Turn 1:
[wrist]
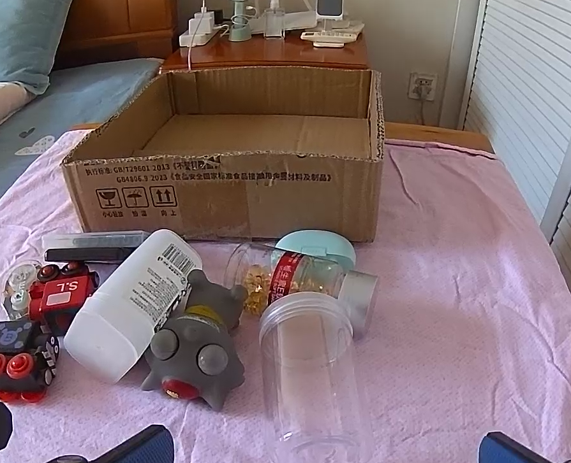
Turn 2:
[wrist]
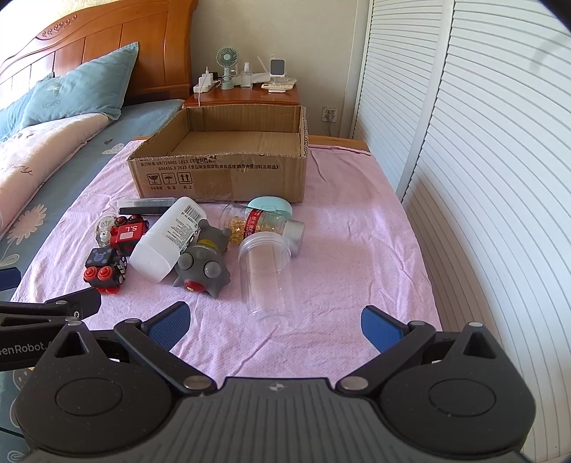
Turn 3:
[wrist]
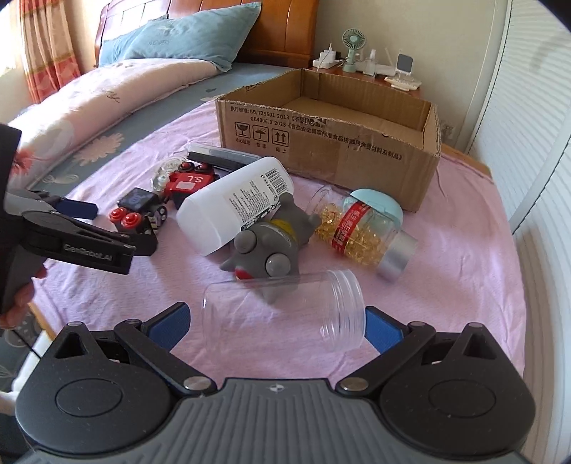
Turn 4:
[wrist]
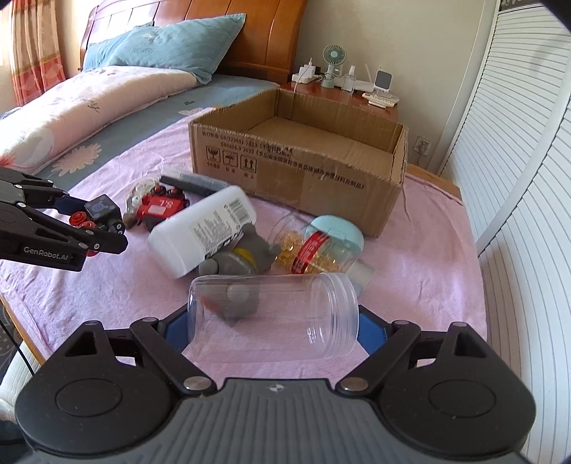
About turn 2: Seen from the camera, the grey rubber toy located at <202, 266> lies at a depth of 25.2 centimeters.
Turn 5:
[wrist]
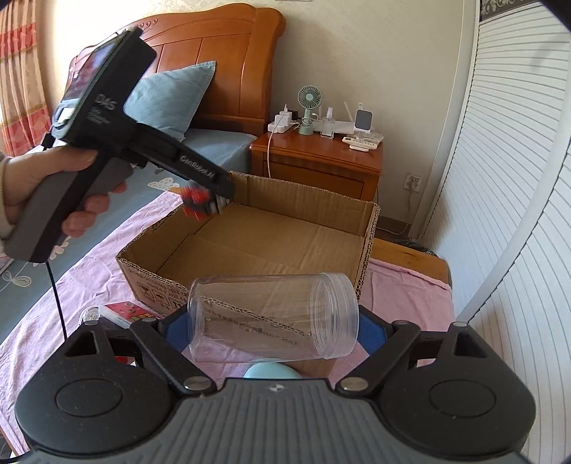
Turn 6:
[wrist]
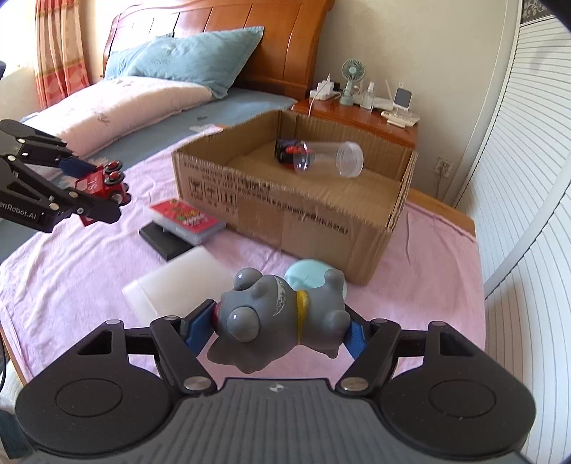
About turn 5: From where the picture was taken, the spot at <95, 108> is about 12.0 centimeters away.
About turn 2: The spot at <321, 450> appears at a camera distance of 3.7 centimeters.
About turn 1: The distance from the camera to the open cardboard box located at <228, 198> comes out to 35.7 centimeters.
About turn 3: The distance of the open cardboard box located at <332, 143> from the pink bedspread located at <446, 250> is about 15.9 centimeters.
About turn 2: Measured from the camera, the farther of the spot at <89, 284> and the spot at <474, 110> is the spot at <474, 110>.
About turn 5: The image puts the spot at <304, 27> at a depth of 87.9 centimeters.
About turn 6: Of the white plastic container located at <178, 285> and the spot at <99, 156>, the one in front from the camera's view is the white plastic container located at <178, 285>.
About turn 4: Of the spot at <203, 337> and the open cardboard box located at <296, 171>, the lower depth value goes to the spot at <203, 337>.
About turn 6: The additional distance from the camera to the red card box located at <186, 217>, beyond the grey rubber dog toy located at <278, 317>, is 17.5 centimeters.
